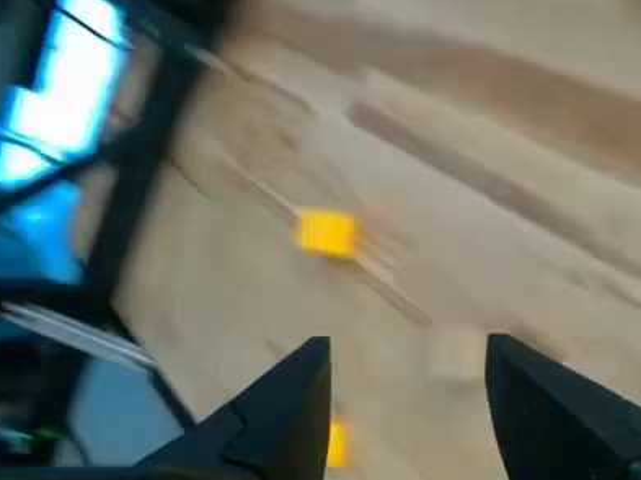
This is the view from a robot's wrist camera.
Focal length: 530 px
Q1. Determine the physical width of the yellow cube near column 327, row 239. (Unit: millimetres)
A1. 45

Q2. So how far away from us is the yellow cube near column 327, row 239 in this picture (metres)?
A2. 0.393

